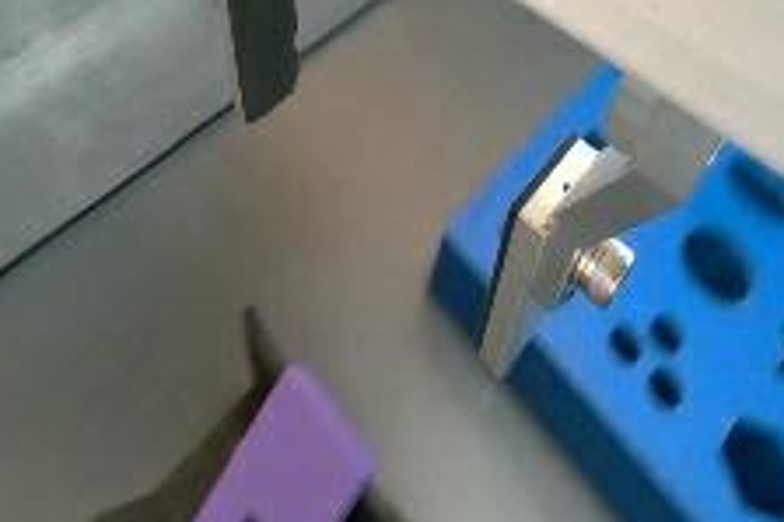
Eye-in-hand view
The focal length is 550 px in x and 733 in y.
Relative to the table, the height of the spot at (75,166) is 0.9 inches.
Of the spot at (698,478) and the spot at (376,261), the spot at (698,478) is higher.
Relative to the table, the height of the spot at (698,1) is 10.8 inches.
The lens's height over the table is 12.2 inches.
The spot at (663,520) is 1.3 inches above the table.
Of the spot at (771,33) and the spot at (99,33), the spot at (99,33) is lower.
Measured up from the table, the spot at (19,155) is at 1.4 inches.
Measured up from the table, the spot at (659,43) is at 10.6 inches.
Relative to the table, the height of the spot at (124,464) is 0.0 inches.
